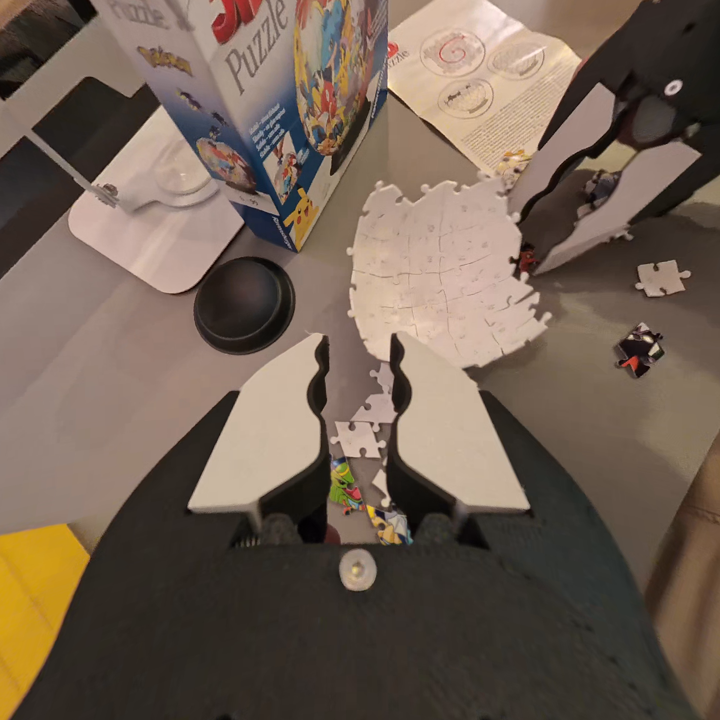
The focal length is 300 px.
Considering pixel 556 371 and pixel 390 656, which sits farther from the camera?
pixel 556 371

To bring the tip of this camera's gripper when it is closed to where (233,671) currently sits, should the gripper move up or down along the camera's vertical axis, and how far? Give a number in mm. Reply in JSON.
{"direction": "down", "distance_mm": 51}

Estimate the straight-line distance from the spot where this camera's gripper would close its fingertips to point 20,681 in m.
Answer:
0.235

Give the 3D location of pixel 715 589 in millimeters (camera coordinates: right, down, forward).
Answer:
(233, 150, 198)

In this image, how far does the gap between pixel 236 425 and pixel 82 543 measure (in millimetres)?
266

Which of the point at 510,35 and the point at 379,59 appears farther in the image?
the point at 510,35

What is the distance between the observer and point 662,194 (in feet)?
0.579

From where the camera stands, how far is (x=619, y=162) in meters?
0.264

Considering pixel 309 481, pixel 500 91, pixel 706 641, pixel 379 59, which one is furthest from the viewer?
pixel 500 91

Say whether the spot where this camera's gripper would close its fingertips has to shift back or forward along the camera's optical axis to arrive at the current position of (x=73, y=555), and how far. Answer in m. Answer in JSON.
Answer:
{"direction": "forward", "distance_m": 0.076}

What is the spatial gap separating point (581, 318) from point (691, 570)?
185mm

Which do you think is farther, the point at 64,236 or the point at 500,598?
the point at 64,236

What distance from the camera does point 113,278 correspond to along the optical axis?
0.933 feet

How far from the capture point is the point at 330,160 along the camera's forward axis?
25.4cm

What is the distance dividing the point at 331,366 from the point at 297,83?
0.186 metres

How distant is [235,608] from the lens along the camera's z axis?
0.147ft

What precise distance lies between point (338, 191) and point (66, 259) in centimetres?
27.2

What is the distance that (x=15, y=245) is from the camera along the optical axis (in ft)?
0.992

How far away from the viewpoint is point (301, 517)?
0.242 ft

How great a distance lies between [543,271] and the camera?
23.9cm

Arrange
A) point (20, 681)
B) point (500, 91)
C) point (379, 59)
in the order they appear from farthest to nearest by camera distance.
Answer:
point (500, 91) → point (379, 59) → point (20, 681)

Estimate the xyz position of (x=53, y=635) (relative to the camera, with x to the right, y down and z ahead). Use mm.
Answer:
(-174, 157, 172)

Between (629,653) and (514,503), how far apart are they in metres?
0.024

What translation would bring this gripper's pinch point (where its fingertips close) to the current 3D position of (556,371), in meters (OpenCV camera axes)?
(0.150, 0.019, 0.088)

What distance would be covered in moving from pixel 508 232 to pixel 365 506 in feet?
0.701

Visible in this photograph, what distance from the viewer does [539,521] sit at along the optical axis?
0.059m

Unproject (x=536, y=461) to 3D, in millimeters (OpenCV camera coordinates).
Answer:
(41, 24, 71)
